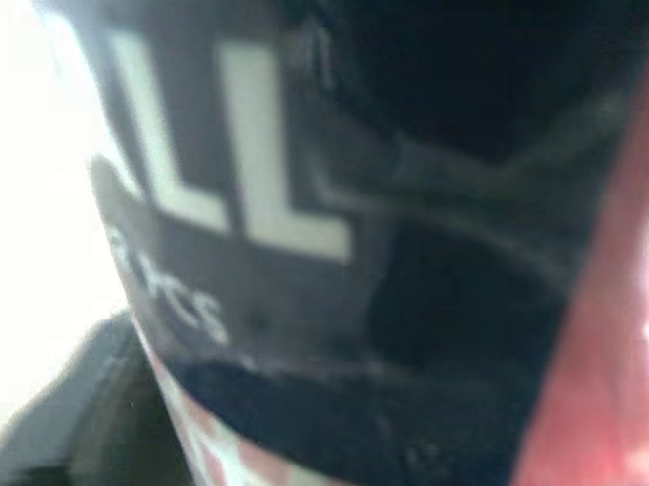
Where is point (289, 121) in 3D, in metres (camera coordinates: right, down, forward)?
(-0.003, -0.012, 0.050)

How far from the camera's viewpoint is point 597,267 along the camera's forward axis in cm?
5.1

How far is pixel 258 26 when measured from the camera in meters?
0.048

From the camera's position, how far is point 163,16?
0.163 ft

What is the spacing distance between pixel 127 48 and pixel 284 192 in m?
0.022

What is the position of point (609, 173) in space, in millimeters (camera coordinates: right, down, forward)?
(27, -7, 48)

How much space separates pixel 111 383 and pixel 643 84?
2.68 inches

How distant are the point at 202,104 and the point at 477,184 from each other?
2.8 cm

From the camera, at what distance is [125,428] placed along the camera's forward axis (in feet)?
0.207

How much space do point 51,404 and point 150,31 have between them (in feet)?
0.149

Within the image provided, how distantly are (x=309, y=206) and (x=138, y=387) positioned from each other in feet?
0.116

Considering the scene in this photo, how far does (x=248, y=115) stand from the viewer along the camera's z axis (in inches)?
1.98

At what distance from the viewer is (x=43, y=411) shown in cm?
6.2

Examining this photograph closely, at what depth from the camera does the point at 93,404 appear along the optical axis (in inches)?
2.48

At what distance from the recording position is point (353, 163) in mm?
49

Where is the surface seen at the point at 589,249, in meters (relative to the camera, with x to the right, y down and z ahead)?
(0.027, 0.001, 0.050)

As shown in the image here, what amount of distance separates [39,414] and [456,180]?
0.183ft

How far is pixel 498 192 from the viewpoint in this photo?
0.157ft
